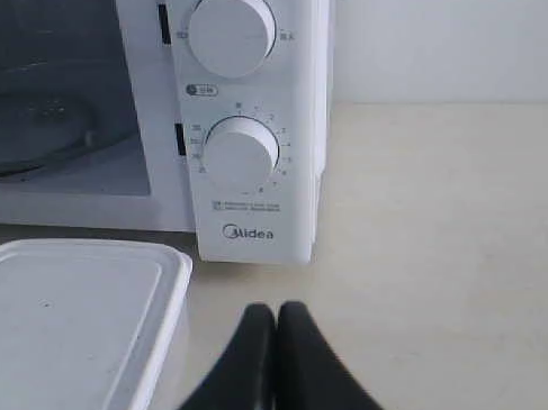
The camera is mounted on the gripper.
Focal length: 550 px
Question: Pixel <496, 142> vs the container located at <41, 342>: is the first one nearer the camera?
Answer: nope

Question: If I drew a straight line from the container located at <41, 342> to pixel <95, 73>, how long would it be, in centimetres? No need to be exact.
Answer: 30 cm

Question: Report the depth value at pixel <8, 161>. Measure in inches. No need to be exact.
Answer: 18 in

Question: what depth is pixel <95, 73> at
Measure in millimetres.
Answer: 522 mm

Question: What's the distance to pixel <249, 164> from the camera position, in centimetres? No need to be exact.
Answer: 34 cm

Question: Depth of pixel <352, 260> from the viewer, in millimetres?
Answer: 431 mm

